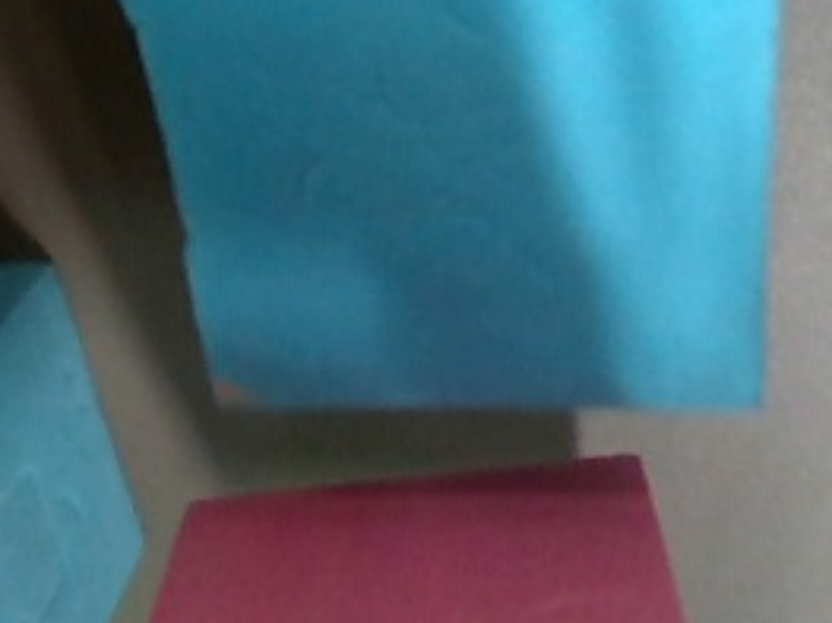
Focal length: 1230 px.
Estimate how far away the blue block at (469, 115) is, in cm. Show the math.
Actual span: about 5.8 cm
Opposite edges: (159, 115), (770, 115)
Span in pixels = 770 - 159 = 611 px
Distance = focal length * actual span / span in pixels = 1230 * 5.8 / 611 = 11.7 cm
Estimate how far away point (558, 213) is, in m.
0.12
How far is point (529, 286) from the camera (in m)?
0.12
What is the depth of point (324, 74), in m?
0.11
